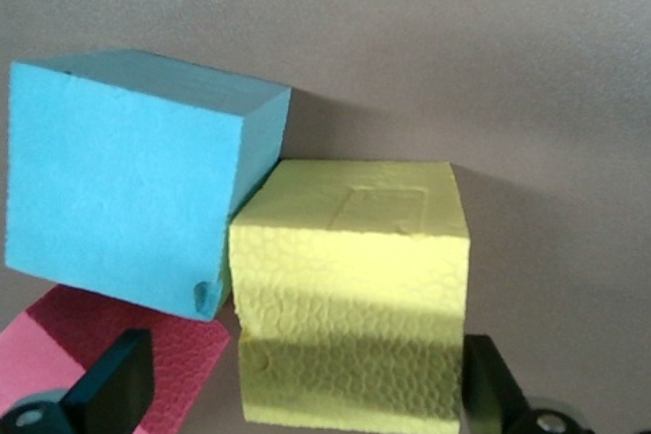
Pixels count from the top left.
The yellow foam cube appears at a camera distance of 0.13 meters.
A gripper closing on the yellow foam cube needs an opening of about 0.06 meters.
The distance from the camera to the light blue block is 0.13 meters.
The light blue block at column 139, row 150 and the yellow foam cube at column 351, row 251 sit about 0.06 meters from each other.
